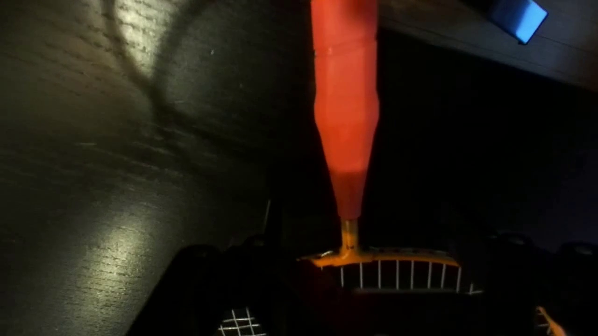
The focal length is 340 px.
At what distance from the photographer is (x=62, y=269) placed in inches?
7.63

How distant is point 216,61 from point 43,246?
0.141 meters

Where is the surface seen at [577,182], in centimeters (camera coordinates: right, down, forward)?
(14.8, 0.6, 18.4)

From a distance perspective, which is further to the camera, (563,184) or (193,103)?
(563,184)

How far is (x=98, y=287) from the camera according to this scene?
0.200 meters

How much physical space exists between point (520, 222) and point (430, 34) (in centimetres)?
12.0

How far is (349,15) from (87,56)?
11.2 centimetres

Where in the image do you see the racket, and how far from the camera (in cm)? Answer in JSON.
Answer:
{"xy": [346, 121], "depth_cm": 13.5}

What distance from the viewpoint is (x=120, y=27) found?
0.143 metres

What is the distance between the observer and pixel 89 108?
157mm

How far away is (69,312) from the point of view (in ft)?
0.679

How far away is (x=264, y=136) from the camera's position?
0.544 feet

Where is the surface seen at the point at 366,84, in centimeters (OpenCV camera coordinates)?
(2.5, -3.3, 12.9)

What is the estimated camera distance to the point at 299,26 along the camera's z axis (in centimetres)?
14.6

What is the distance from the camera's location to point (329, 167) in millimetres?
148

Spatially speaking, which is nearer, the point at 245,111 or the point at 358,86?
the point at 358,86

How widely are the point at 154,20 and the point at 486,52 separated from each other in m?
0.144

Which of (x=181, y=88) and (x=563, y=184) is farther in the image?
(x=563, y=184)
